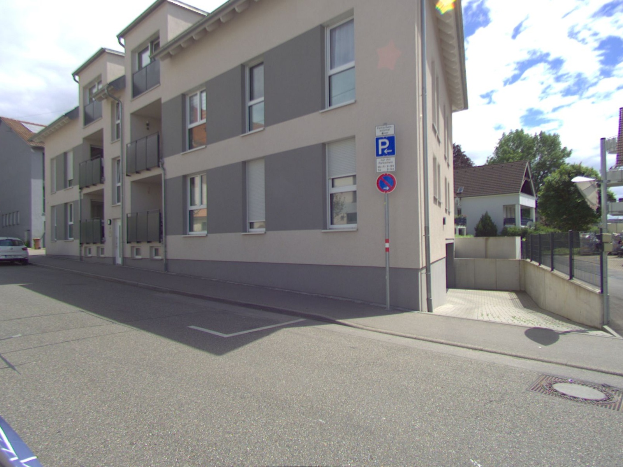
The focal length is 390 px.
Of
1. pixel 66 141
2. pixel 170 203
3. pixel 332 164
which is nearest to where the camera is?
pixel 332 164

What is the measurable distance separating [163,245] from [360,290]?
8745 millimetres

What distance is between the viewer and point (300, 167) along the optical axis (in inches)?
398

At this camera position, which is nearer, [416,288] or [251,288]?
[416,288]

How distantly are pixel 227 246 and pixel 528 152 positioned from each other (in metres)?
65.9

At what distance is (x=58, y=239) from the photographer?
23.0 m

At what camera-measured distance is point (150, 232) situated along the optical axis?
15188mm

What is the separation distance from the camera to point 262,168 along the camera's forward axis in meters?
11.3

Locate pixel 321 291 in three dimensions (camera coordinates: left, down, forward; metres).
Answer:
(-0.24, 1.40, 9.63)

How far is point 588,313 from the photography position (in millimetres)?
7585

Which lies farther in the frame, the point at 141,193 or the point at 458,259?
the point at 458,259

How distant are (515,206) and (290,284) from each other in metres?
52.0

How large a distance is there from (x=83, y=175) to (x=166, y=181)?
28.3 ft

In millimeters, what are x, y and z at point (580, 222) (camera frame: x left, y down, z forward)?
(-27937, -1142, 40877)

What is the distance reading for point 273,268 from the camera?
35.5 ft

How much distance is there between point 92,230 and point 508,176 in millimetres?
48440

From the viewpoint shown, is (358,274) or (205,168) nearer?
(358,274)

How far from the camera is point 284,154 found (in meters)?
10.5

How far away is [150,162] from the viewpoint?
1506 cm

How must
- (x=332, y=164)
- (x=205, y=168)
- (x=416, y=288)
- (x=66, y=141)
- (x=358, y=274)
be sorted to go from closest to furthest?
(x=416, y=288) → (x=358, y=274) → (x=332, y=164) → (x=205, y=168) → (x=66, y=141)

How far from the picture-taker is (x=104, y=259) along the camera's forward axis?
18530 mm

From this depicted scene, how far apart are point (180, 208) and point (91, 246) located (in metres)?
8.65

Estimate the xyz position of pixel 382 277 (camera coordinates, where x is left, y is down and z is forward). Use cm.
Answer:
(-155, 93, 843)
